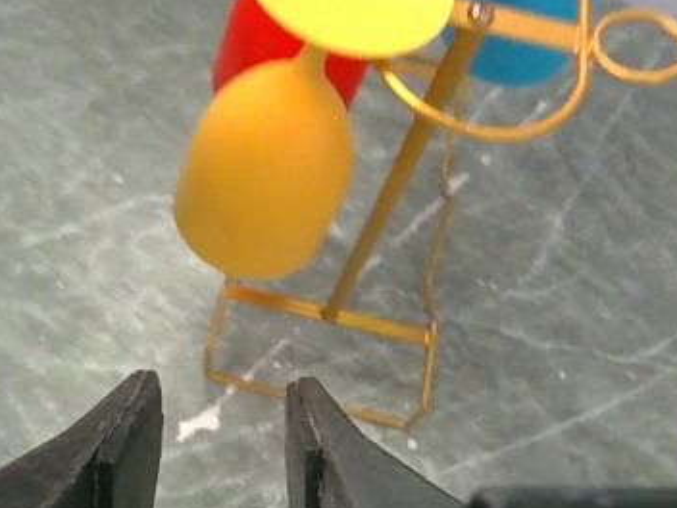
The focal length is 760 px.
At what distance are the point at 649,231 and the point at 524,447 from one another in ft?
0.737

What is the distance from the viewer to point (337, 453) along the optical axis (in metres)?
0.100

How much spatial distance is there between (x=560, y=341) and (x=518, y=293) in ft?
0.159

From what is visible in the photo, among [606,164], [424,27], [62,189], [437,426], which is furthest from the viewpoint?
[606,164]

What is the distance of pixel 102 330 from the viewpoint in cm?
54.1

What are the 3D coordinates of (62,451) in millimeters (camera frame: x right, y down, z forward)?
(-37, 27, 98)

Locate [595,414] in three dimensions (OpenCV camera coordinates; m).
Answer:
(0.188, 0.119, 0.575)

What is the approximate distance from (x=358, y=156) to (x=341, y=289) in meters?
0.201

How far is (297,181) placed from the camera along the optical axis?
1.076ft

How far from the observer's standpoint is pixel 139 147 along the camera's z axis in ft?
2.026

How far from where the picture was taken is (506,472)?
21.39 inches

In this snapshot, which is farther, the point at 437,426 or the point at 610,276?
the point at 610,276

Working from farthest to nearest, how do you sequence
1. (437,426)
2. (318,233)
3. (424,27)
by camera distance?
1. (437,426)
2. (318,233)
3. (424,27)

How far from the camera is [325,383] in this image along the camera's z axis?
1.807 feet

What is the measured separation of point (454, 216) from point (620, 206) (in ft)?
0.473

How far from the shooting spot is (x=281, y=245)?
14.05 inches

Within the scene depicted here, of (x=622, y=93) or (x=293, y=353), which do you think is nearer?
(x=293, y=353)

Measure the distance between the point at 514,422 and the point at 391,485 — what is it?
1.632 feet

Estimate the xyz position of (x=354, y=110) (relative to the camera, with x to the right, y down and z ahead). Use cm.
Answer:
(1.2, -12.3, 66.8)

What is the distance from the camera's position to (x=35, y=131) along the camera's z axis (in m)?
0.609

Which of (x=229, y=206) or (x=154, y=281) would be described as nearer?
(x=229, y=206)

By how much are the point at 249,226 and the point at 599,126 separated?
1.499 feet

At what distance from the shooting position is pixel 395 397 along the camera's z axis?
0.555 meters
